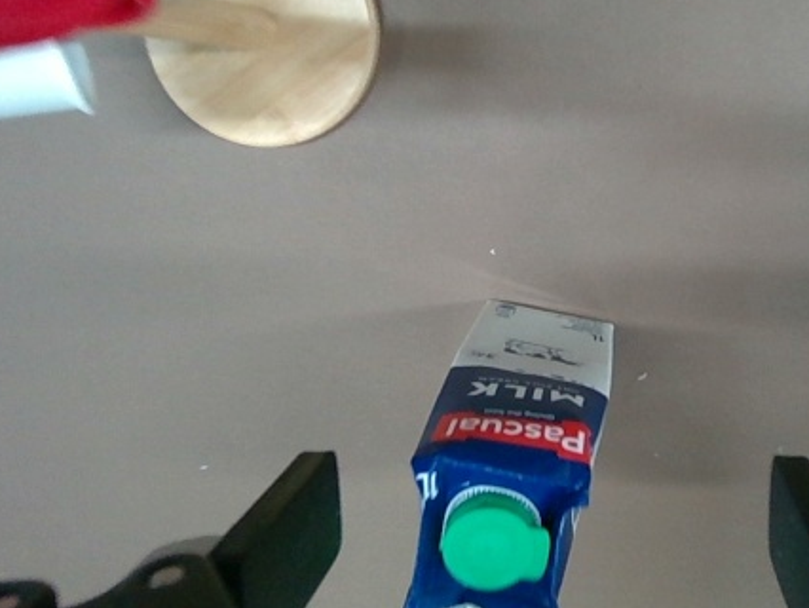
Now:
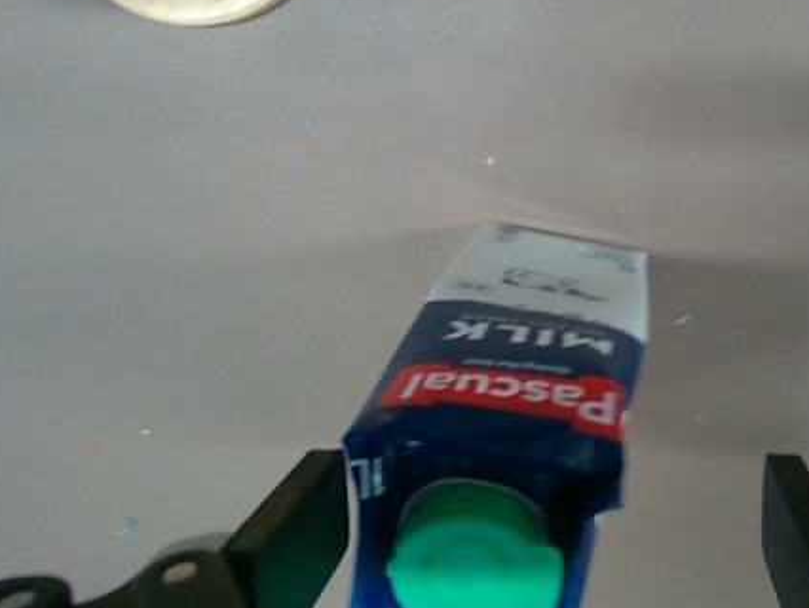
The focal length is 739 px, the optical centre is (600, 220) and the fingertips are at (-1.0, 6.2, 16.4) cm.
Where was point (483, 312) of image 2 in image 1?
[494, 375]
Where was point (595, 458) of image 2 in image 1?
[571, 475]
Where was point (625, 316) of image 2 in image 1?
[596, 377]
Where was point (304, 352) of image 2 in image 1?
[340, 400]
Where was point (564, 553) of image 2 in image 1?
[551, 534]
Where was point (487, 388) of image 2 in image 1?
[501, 429]
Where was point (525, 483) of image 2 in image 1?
[525, 491]
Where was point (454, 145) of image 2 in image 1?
[465, 239]
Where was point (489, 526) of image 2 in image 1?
[503, 517]
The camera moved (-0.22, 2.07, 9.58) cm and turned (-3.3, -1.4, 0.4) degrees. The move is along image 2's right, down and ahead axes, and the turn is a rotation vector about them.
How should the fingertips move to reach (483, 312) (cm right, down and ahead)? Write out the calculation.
In image 1: (494, 375)
Lens distortion: small
Without the rotation = (494, 375) rotated by (3.3, 1.4, -0.4) degrees = (514, 331)
Parallax in x = 514 - 483 = 31 px
Pixels from centre = 514 - 600 = -86 px
Depth = (focal length * move right - pixels from centre * move ahead) / parallax = (739 * (-0.22) - (-86) * 9.58) / 31 = (-162.58 - (-823.88)) / 31 = 661.3 / 31 = 21.3 cm
Right of the camera = (x - centre x) * depth / focal length = (483 - 600) * 21.3 / 739 = -3.4 cm
Down from the camera = (y - centre y) * depth / focal length = (312 - 220) * 21.3 / 739 = 2.7 cm
From the fingertips = (right, down, depth) - fingertips = (-3.4, 2.7, 21.3) - (-1.0, 6.2, 16.4) = (-2.4, -3.5, 4.9) cm
Would the fingertips close on that exact spot? no
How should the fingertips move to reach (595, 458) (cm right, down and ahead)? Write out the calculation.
In image 1: (571, 475)
Lens distortion: small
Without the rotation = (571, 475) rotated by (3.3, 1.4, -0.4) degrees = (591, 428)
Parallax in y = 428 - 458 = -30 px
Pixels from centre = 428 - 220 = 208 px
Depth = (focal length * move down - pixels from centre * move ahead) / parallax = (739 * 2.07 - 208 * 9.58) / (-30) = (1529.73 - 1992.64) / (-30) = -462.91 / (-30) = 15.4 cm
Right of the camera = (x - centre x) * depth / focal length = (595 - 600) * 15.4 / 739 = -0.1 cm
Down from the camera = (y - centre y) * depth / focal length = (458 - 220) * 15.4 / 739 = 5.0 cm
From the fingertips = (right, down, depth) - fingertips = (-0.1, 5.0, 15.4) - (-1.0, 6.2, 16.4) = (0.9, -1.2, -1.0) cm
Would the fingertips close on that exact spot? maybe
